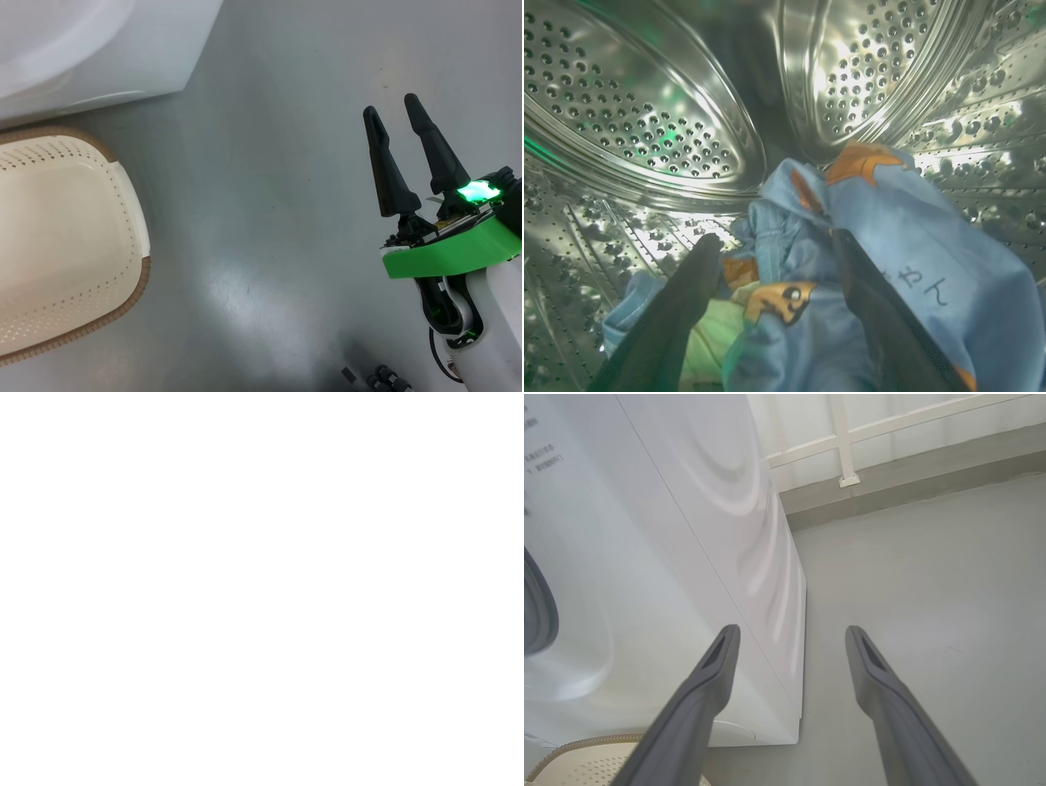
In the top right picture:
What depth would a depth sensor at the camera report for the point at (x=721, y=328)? Measured from the camera, the point at (x=721, y=328) is 5.1 inches away.
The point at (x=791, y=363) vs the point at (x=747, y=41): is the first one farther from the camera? No.
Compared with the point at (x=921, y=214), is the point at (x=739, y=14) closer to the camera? No.
